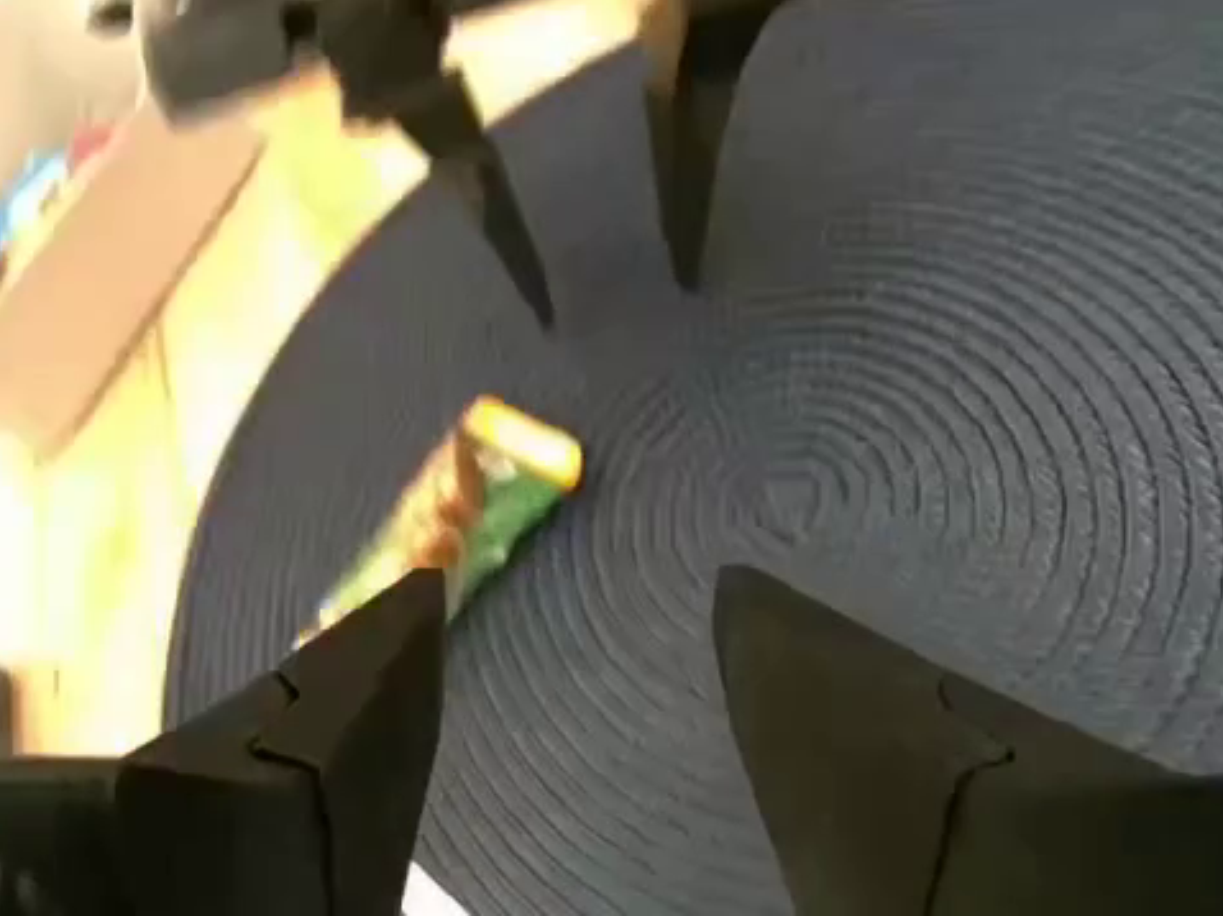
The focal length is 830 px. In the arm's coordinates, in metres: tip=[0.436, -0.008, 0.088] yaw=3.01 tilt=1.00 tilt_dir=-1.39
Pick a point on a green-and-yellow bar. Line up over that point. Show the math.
Green-and-yellow bar: at (464, 515)
Where the gripper would land: (741, 758)
Error right in the image ≈ -0.057 m
Error up in the image ≈ 0.062 m
Image right, in the arm's axes = (cos(yaw), sin(yaw)) = (cos(3.01), sin(3.01)) = (-0.991, 0.131)
Image up, in the arm's axes = (-sin(yaw), cos(yaw)) = (-0.131, -0.991)
Move = error right * image right + error up * image up = -0.057 * (-0.991, 0.131) + 0.062 * (-0.131, -0.991) = (0.048, -0.069) m
New position = tip + move = (0.436, -0.008) + (0.048, -0.069) = (0.484, -0.077) m
Length of the move = sqrt(0.048^2 + (-0.069)^2) = 0.084 m
Already lined up (within 0.02 m)? 0.084 >= 0.02, so no
